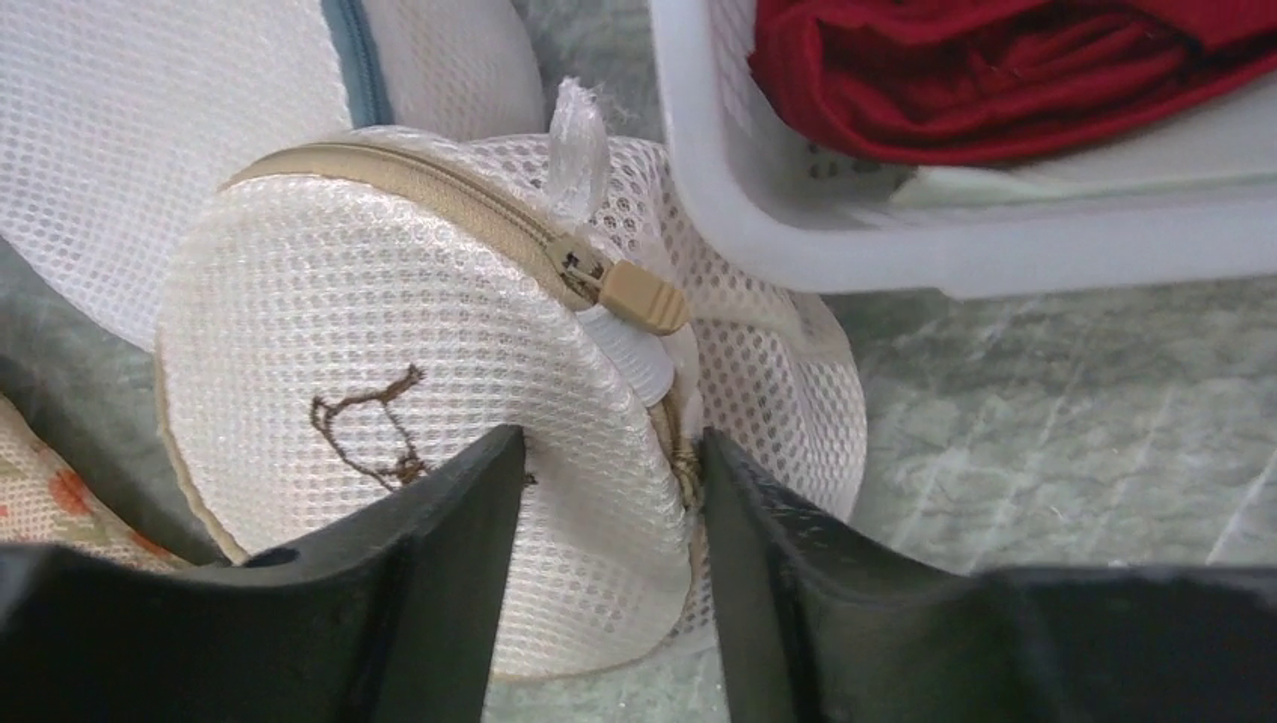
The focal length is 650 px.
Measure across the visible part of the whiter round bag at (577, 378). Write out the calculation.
Real span ≈ 20.9 cm
Edge pixels: (176, 466), (834, 322)
Span in pixels = √((834 - 176)² + (466 - 322)²) = 674 px
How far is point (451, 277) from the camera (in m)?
0.12
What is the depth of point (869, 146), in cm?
18.4
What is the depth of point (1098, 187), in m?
0.17
